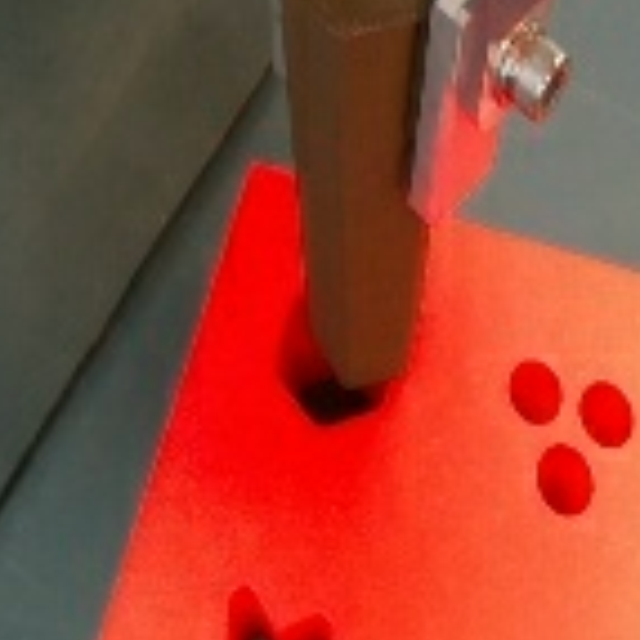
Prompt: In the actual world, the spot at pixel (226, 145) is how far from the spot at pixel (38, 525)?
Response: Roughly 13.2 cm.

Prompt: is the spot at pixel (226, 145) further away than 20 cm from cam
Answer yes or no.
Response: Yes

Prompt: The spot at pixel (38, 525) vs the spot at pixel (566, 15): is the first one farther from the camera? Answer yes or no.
Response: No

Prompt: Give me the range from the camera to the spot at pixel (543, 539).
Response: Approximately 18.5 cm.

